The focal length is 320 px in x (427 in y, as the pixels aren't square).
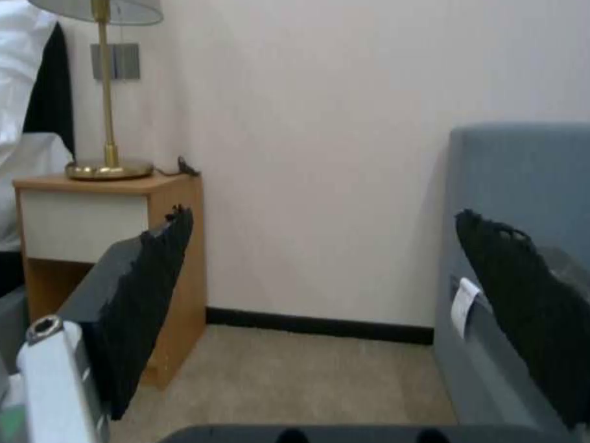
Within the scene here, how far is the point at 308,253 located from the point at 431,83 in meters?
0.580

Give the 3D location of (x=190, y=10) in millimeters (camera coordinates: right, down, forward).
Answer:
(-351, -536, 1059)

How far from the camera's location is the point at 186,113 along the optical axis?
1110 mm

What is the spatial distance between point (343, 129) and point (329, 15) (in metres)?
0.274

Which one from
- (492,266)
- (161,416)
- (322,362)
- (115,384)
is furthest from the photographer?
(322,362)

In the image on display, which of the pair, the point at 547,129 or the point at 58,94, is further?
the point at 58,94

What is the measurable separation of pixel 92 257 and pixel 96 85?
0.545 metres

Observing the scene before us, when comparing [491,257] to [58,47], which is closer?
[491,257]

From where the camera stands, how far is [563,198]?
31.96 inches

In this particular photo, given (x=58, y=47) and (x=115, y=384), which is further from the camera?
(x=58, y=47)

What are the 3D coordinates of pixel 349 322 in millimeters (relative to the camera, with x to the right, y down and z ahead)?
(197, 273, 1130)

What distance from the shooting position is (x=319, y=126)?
105.5cm

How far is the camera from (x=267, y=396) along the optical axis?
885 mm

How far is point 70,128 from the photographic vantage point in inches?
45.16

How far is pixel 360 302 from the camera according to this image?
1.120 meters

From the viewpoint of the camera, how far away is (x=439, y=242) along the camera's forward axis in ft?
3.455

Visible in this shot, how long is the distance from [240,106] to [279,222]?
1.083 feet

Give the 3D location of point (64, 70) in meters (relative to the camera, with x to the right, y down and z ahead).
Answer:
(-0.817, -0.402, 1.113)

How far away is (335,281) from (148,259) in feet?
3.470

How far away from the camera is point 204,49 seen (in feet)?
3.516

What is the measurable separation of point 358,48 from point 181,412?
0.957 meters

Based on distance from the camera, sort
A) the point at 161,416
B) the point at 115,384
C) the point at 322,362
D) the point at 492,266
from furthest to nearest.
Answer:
the point at 322,362
the point at 161,416
the point at 492,266
the point at 115,384

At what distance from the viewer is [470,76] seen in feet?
3.182
